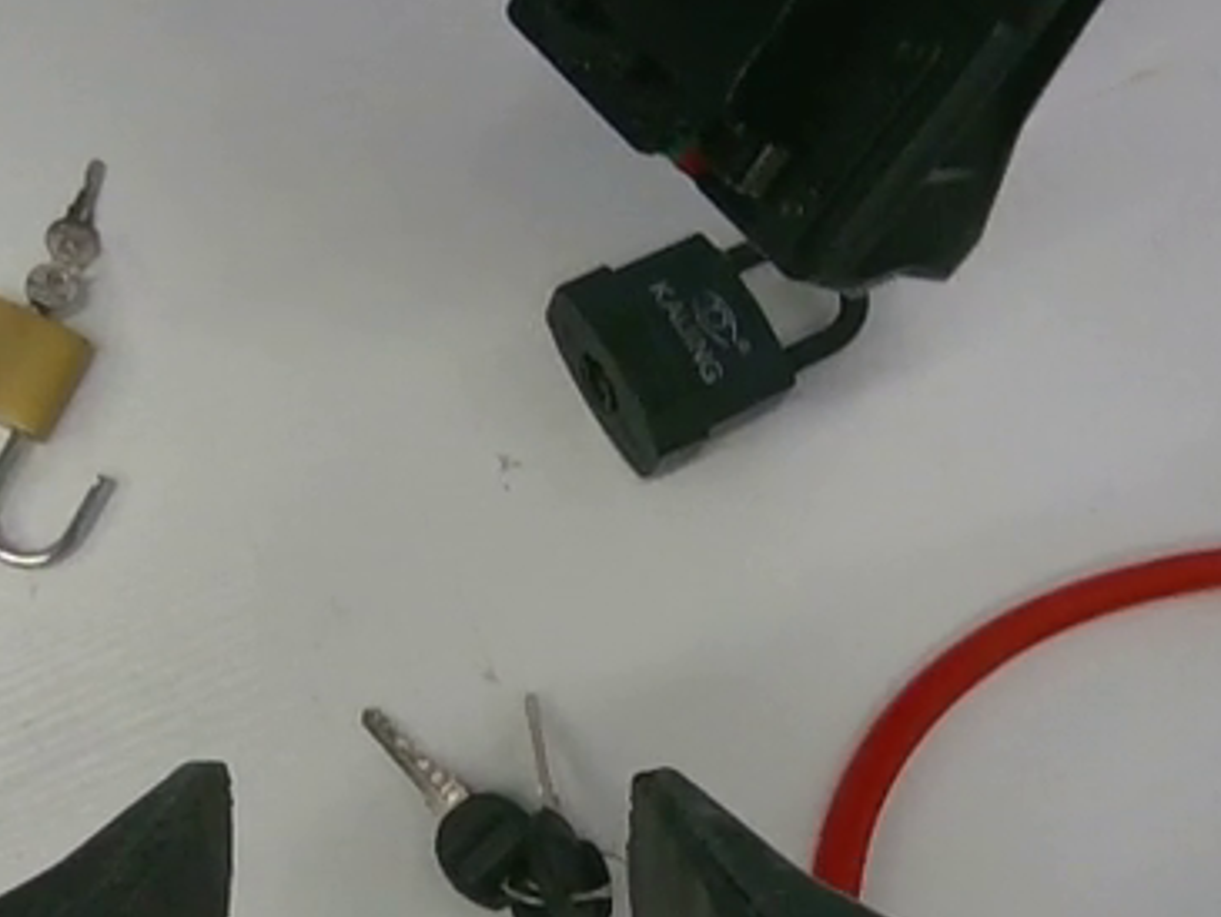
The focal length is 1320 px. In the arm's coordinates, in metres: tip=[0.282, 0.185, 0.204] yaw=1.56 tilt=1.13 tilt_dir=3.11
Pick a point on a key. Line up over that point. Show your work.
Key: at (480, 838)
Going straight down, the gripper lands at: (393, 903)
Offset right in the picture ≈ 0.022 m
Offset up in the picture ≈ 0.016 m
Picture right, in the arm's axes = (cos(yaw), sin(yaw)) = (cos(1.56), sin(1.56)) = (0.011, 1.000)
Picture up, in the arm's axes = (-sin(yaw), cos(yaw)) = (-1.000, 0.011)
Move = offset right * picture right + offset up * picture up = 0.022 * (0.011, 1.000) + 0.016 * (-1.000, 0.011) = (-0.016, 0.022) m
Goal = tip + move = (0.282, 0.185) + (-0.016, 0.022) = (0.266, 0.207) m
Length of the move = sqrt((-0.016)^2 + 0.022^2) = 0.027 m
Lined up to begin with (within 0.02 m)? 0.027 >= 0.02, so no
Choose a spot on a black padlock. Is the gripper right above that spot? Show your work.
Black padlock: at (667, 339)
Going straight down, the gripper lands at: (393, 903)
Offset right in the picture ≈ 0.070 m
Offset up in the picture ≈ 0.147 m
Picture right, in the arm's axes = (cos(yaw), sin(yaw)) = (cos(1.56), sin(1.56)) = (0.011, 1.000)
Picture up, in the arm's axes = (-sin(yaw), cos(yaw)) = (-1.000, 0.011)
Move = offset right * picture right + offset up * picture up = 0.070 * (0.011, 1.000) + 0.147 * (-1.000, 0.011) = (-0.146, 0.072) m
Goal = tip + move = (0.282, 0.185) + (-0.146, 0.072) = (0.136, 0.257) m
Length of the move = sqrt((-0.146)^2 + 0.072^2) = 0.163 m
Lined up (within 0.02 m)? 0.163 >= 0.02, so no
